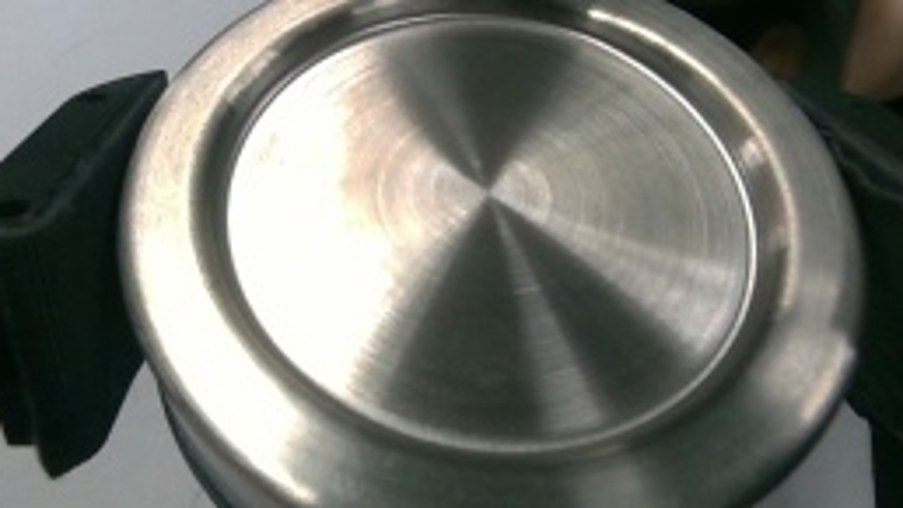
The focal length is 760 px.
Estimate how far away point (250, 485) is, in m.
0.063
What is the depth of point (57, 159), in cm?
8.0
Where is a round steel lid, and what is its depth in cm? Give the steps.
Pixel: (491, 257)
Edges: (127, 283), (855, 283)
Span in pixels = 855 - 127 = 728 px
Real span ≈ 7.1 cm
Depth = focal length × real span / span in pixels = 760 × 7.1 / 728 = 7.4 cm
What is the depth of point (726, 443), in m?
0.066
